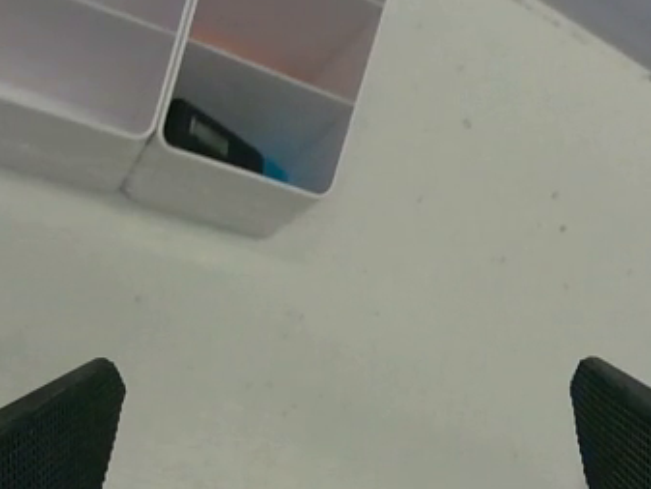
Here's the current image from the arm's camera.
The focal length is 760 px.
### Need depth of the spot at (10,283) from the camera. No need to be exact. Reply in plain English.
Seen from the camera, the spot at (10,283) lies at a depth of 38 cm.

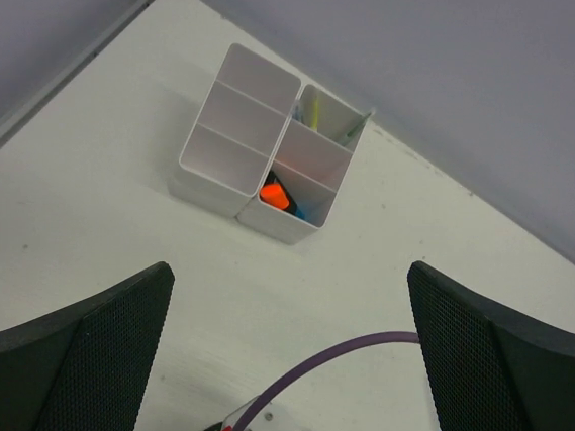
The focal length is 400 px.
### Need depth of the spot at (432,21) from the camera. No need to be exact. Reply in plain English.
Seen from the camera, the spot at (432,21) lies at a depth of 58 cm.

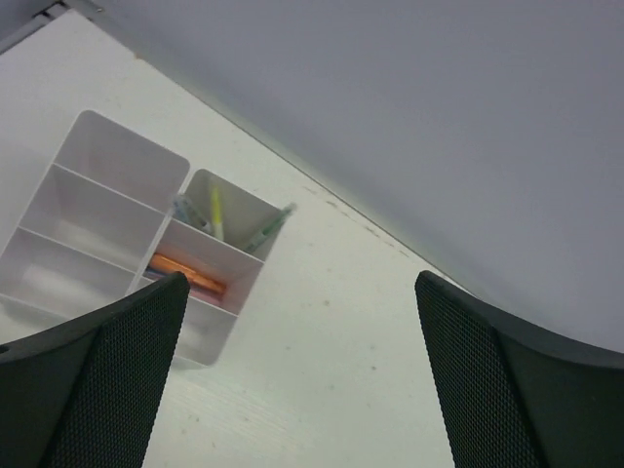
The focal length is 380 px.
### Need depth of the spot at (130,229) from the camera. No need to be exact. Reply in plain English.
Seen from the camera, the spot at (130,229) lies at a depth of 36 cm.

